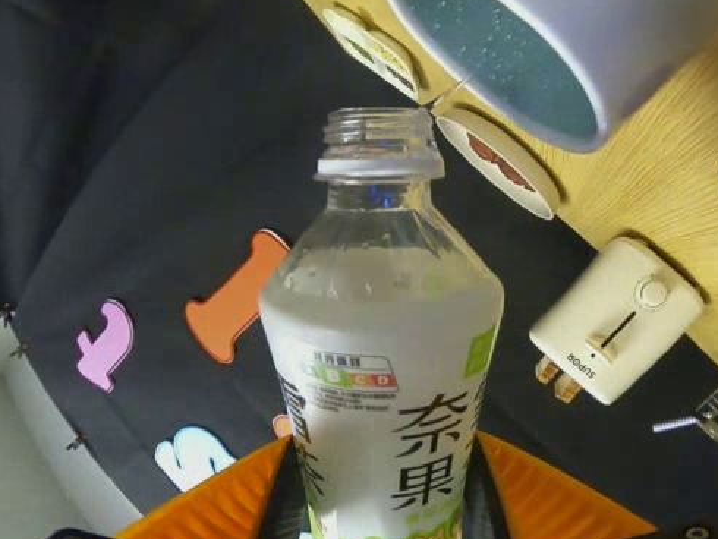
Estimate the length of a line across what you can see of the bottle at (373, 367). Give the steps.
Physical size ≈ 4.8 cm
Edge pixels: (274, 367), (488, 367)
Size in the image = 488 - 274 = 214 px
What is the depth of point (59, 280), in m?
1.184
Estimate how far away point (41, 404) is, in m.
2.110
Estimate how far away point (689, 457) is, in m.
0.616
